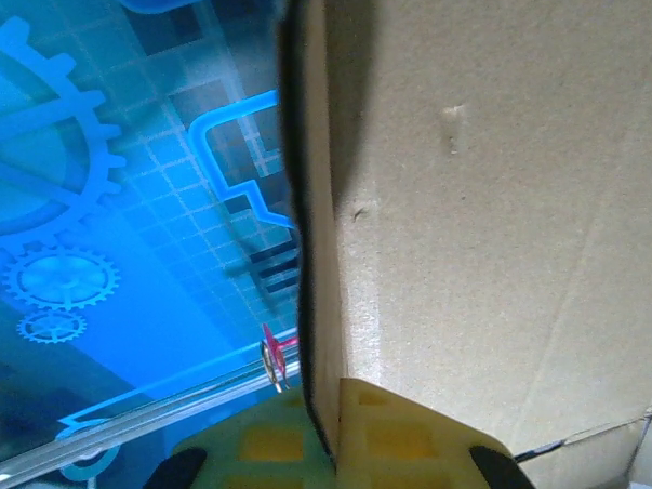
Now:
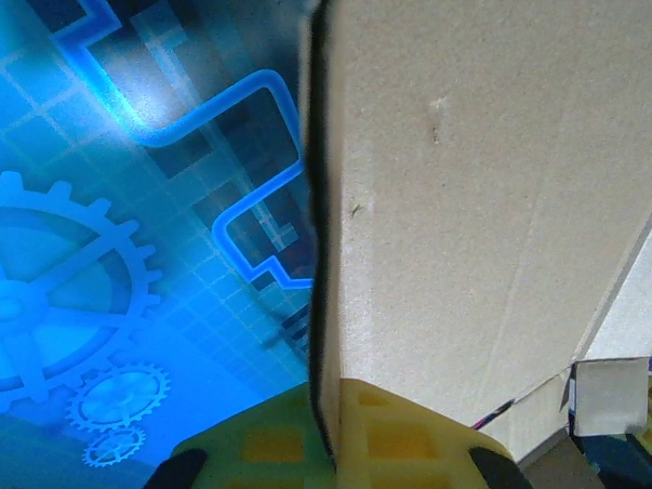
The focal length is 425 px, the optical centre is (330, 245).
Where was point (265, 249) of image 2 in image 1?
[245, 170]
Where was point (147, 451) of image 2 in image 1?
[86, 342]
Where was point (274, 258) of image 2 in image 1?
[253, 182]
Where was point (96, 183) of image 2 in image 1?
[61, 34]
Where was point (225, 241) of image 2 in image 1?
[202, 148]
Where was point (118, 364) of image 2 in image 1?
[65, 244]
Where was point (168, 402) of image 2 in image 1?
[114, 300]
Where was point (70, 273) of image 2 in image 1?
[22, 130]
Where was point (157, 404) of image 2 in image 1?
[102, 297]
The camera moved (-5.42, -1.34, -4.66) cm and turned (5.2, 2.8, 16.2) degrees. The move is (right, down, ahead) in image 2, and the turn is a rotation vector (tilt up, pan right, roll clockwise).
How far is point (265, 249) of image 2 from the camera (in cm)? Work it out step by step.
Match in image 1: (245, 170)
Lens distortion: small
Corrected for the turn = (245, 170) rotated by (-5.2, -2.8, -16.2) degrees = (212, 238)
Disparity in x = 212 − 265 = -53 px
Pixels from centre = 212 − 330 = -118 px
Depth = (focal length × move right − pixels from centre × move ahead) / disparity = (425 × (-5.42) − (-118) × (-4.66)) / (-53) = (-2303.5 − 549.88) / (-53) = -2853.38 / (-53) = 53.8 cm
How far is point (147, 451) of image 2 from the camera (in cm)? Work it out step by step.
Match in image 1: (86, 342)
Lens distortion: small
Corrected for the turn = (86, 342) rotated by (-5.2, -2.8, -16.2) degrees = (94, 459)
Disparity in x = 94 − 147 = -53 px
Pixels from centre = 94 − 330 = -236 px
Depth = (focal length × move right − pixels from centre × move ahead) / disparity = (425 × (-5.42) − (-236) × (-4.66)) / (-53) = (-2303.5 − 1099.76) / (-53) = -3403.26 / (-53) = 64.2 cm
